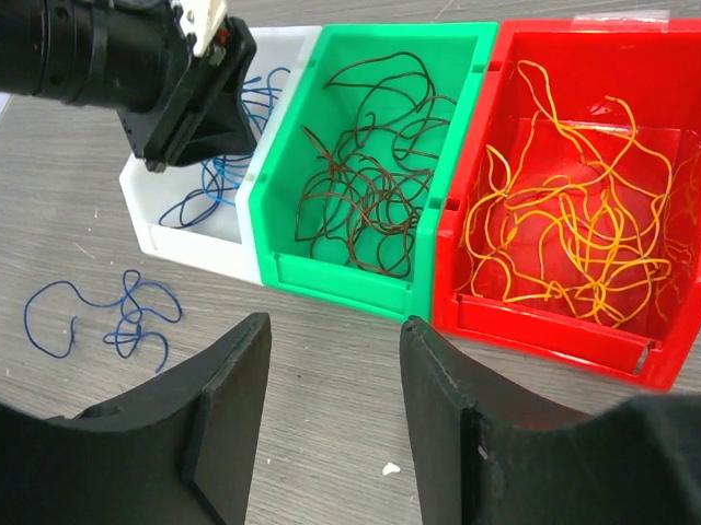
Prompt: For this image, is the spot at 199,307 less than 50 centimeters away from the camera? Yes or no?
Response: Yes

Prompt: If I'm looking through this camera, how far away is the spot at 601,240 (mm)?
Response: 288 millimeters

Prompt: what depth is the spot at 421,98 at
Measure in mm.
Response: 351 millimeters

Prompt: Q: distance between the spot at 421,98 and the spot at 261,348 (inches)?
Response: 10.8 inches

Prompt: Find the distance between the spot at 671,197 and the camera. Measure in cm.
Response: 26.4 centimeters

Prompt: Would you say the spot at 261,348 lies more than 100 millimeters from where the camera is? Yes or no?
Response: Yes

